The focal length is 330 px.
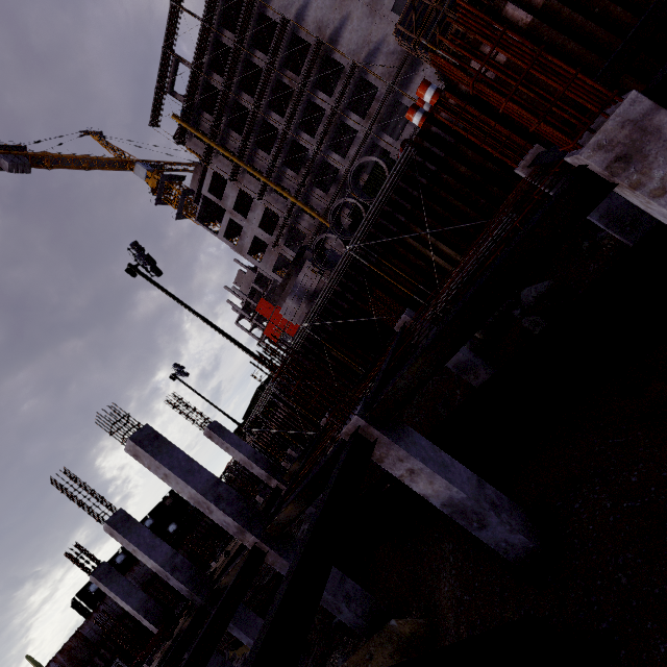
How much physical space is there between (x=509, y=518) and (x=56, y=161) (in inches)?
2616

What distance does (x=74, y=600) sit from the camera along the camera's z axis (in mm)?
31484

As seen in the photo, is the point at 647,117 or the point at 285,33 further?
the point at 285,33

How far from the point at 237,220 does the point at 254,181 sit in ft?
17.9

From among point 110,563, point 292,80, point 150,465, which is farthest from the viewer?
point 110,563

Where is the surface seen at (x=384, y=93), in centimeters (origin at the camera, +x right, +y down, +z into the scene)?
(459, -2181, 3028)

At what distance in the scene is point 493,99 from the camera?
3680 mm

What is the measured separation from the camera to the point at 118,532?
11008mm

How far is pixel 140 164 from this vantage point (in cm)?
5800

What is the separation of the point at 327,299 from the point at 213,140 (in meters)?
34.0

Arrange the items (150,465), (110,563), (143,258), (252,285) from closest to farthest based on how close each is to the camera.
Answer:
(150,465) < (143,258) < (110,563) < (252,285)

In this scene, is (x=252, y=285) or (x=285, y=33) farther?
(x=252, y=285)

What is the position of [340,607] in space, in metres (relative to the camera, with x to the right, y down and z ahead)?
(0.16, 6.63, 8.08)

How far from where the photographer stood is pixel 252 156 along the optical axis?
1518 inches

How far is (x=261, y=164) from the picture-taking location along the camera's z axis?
127ft

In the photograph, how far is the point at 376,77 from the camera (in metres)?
31.3

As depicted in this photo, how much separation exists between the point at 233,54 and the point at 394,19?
16135mm

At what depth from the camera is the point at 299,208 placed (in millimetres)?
39062

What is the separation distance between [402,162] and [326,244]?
2836 centimetres

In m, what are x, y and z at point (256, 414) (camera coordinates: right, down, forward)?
(-4.60, 4.85, 20.03)

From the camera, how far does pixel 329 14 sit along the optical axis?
3081 centimetres

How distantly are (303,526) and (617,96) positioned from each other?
75.6ft

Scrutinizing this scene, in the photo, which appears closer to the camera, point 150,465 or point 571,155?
point 571,155
